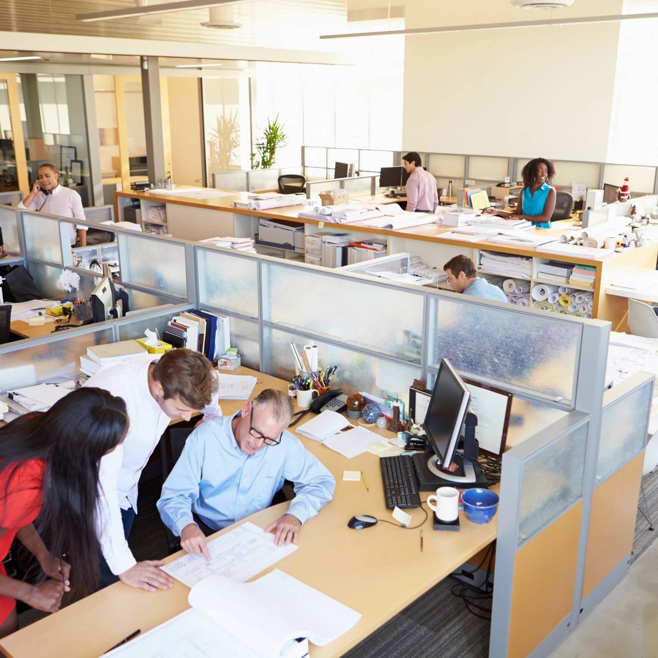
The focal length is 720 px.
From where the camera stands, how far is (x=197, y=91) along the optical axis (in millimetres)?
12086

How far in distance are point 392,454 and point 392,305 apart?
640 mm

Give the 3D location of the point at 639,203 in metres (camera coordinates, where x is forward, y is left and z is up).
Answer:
(6.89, -2.99, 1.21)

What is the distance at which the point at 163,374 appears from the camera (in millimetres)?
2422

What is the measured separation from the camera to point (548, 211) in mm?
6434

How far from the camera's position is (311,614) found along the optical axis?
6.35ft

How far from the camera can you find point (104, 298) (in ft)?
13.3

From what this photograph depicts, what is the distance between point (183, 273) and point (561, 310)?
3.01 m

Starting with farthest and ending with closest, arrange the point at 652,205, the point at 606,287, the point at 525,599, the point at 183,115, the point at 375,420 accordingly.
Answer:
the point at 183,115
the point at 652,205
the point at 606,287
the point at 375,420
the point at 525,599

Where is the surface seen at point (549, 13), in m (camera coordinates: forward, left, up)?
(9.73, -3.00, 4.28)

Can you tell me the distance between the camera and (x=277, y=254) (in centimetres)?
718

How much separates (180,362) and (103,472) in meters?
0.48

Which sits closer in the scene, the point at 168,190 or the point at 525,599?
the point at 525,599

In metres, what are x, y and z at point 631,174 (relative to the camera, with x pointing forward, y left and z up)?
(8.86, -3.75, 1.92)

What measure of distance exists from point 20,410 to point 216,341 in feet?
3.48

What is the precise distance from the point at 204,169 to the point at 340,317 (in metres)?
9.73

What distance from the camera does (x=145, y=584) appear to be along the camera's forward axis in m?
2.07

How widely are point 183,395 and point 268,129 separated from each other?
11397 millimetres

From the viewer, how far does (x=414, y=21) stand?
10930mm

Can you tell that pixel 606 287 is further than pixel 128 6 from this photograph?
No

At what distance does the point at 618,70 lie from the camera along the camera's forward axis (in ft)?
29.8

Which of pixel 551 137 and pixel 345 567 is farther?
pixel 551 137

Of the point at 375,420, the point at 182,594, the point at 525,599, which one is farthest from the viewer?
the point at 375,420
